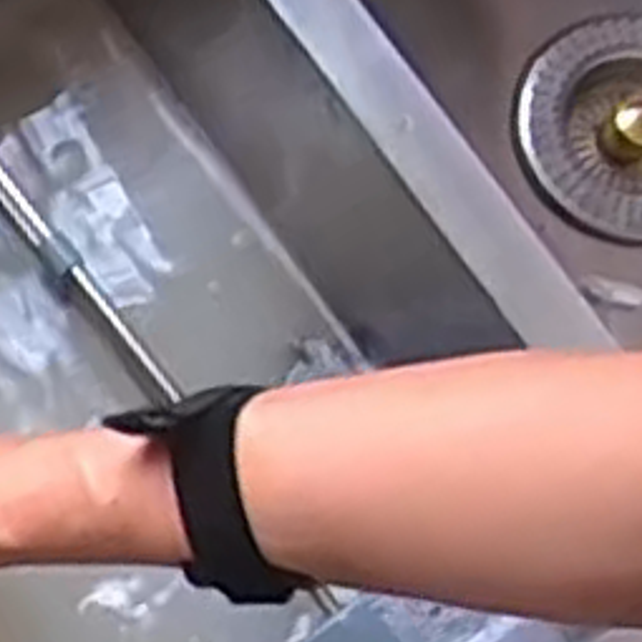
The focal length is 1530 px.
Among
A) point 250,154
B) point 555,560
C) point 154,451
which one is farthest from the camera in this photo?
point 250,154

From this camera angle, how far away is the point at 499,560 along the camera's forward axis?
1.267ft

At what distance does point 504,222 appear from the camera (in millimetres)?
522

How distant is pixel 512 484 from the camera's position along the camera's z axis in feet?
1.24

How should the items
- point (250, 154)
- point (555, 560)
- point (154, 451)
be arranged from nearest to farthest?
point (555, 560) → point (154, 451) → point (250, 154)

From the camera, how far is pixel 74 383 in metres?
0.63

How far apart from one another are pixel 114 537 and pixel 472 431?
0.382ft

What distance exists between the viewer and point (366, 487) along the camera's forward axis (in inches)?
15.65

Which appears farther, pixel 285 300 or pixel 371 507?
pixel 285 300

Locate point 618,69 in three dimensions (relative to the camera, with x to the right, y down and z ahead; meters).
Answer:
(0.140, -0.118, 0.769)

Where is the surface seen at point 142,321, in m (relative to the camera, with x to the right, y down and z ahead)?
(-0.078, 0.000, 0.667)

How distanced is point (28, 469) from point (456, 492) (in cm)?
13.4

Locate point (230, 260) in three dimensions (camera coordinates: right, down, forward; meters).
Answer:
(-0.039, -0.026, 0.657)

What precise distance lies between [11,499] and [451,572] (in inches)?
5.37

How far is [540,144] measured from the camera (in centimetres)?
74.4

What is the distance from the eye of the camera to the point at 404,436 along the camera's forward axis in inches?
15.42

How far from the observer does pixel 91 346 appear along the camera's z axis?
0.64m

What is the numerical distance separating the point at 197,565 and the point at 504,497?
100mm

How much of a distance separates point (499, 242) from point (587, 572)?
170mm

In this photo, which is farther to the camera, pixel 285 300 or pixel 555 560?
pixel 285 300

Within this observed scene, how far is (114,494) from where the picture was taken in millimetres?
432

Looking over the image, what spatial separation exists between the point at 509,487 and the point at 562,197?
37.3 centimetres
